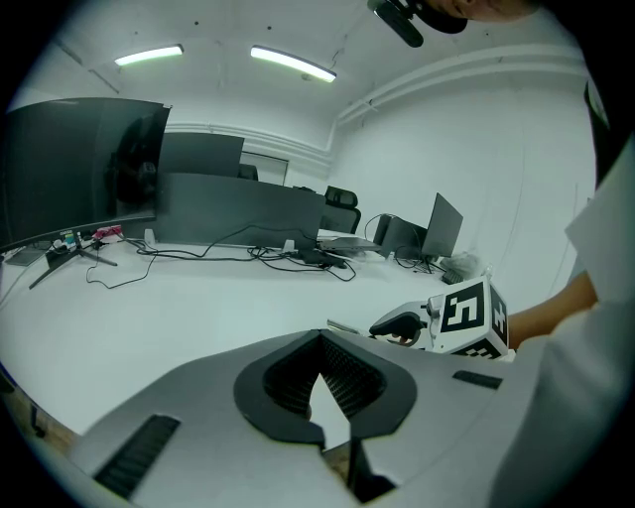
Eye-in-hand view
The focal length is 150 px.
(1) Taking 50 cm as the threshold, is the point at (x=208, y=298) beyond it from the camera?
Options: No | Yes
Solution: No
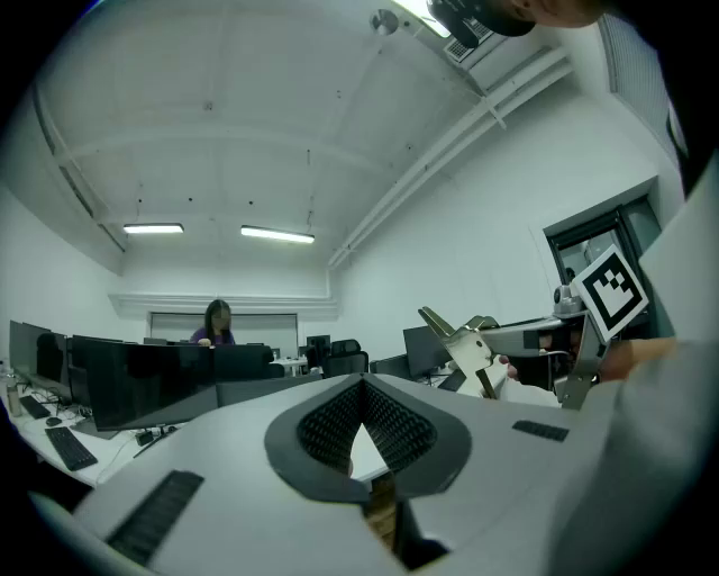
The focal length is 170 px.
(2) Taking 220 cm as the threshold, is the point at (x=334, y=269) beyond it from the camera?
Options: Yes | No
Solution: Yes
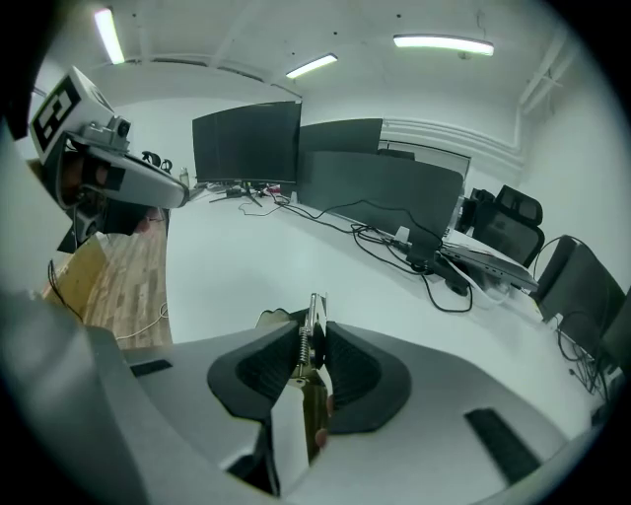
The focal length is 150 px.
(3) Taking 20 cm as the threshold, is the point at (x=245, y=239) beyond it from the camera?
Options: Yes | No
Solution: Yes
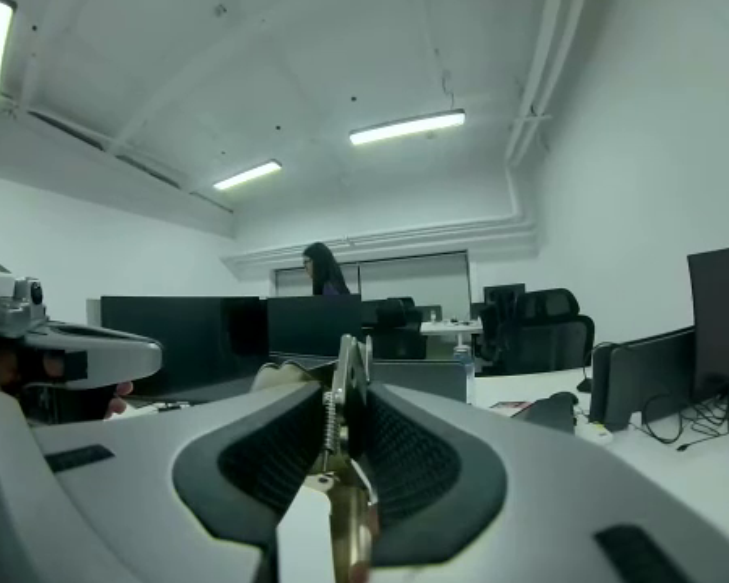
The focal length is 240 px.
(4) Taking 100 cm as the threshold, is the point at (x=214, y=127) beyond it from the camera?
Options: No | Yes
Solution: Yes
